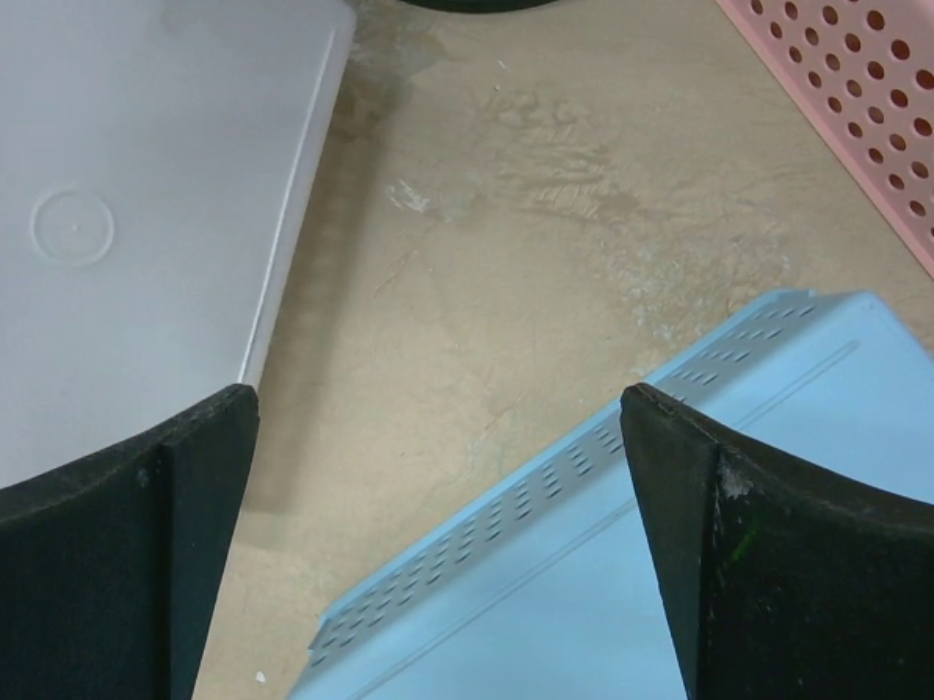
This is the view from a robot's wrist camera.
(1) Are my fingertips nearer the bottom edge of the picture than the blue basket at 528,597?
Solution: No.
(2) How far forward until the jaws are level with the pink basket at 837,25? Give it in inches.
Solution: 6.9 inches more.
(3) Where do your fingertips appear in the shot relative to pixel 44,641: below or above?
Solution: The fingertips appear above pixel 44,641 in the shot.
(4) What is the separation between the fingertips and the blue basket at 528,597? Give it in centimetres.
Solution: The gap is 11.0 centimetres.
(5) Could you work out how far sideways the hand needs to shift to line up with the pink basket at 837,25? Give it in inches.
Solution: My estimate is 6.5 inches right.
